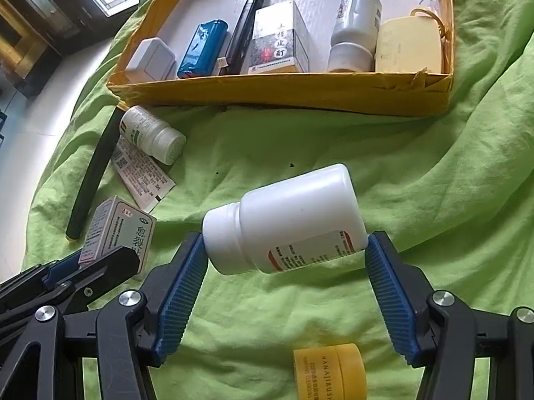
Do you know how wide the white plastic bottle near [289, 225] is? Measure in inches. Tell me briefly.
I'd estimate 1.3 in.
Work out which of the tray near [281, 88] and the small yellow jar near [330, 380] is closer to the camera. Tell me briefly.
The closer one is the small yellow jar.
